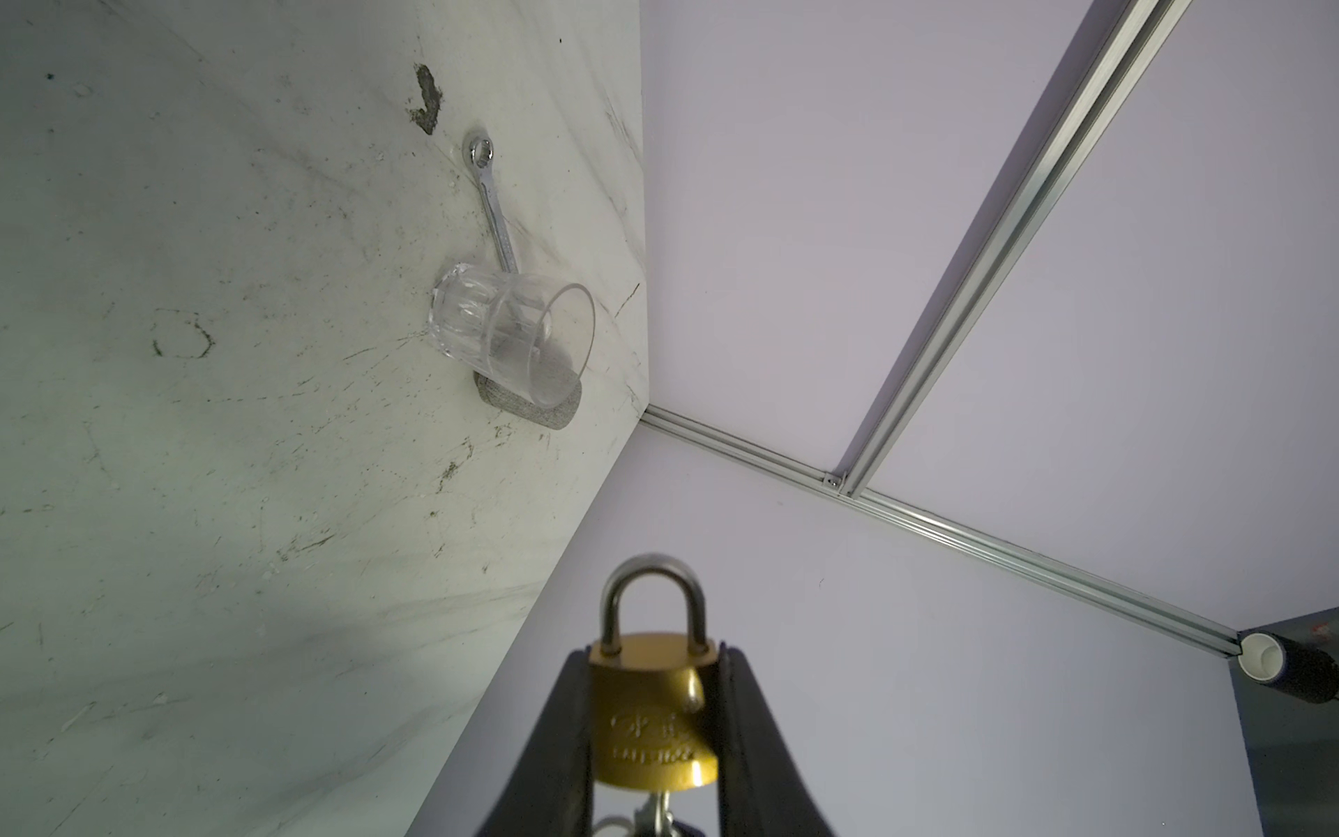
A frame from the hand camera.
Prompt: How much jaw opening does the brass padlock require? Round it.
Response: Around 2 cm.

